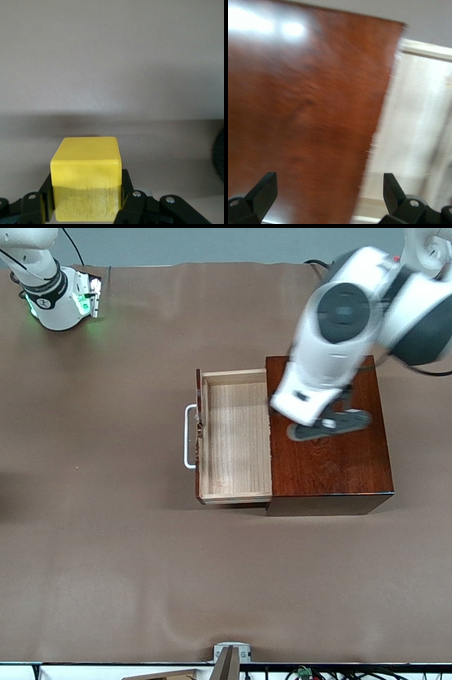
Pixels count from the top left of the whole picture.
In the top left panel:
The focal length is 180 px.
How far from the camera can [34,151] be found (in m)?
0.21

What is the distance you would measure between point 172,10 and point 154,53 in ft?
0.21

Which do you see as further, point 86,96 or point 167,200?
point 86,96

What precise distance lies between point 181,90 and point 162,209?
16.7cm

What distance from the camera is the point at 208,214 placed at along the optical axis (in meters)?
0.23

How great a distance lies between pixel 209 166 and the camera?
9.37 inches

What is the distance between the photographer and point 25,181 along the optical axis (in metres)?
0.20

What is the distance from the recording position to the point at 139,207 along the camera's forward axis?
0.332 ft

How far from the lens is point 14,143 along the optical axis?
20.3cm

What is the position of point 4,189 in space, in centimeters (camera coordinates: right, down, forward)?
(-12.5, 8.9, 19.9)

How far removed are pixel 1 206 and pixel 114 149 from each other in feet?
0.27

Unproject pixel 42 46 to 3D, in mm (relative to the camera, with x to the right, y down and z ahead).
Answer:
(-85, -79, 213)

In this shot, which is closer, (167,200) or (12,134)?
(167,200)

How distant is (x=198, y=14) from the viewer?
24.5cm

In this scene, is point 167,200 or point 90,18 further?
point 90,18

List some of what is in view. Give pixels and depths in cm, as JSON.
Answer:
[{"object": "block", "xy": [86, 184], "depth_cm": 12.1}]

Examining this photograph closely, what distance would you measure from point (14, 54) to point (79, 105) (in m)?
0.10

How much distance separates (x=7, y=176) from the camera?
200 millimetres
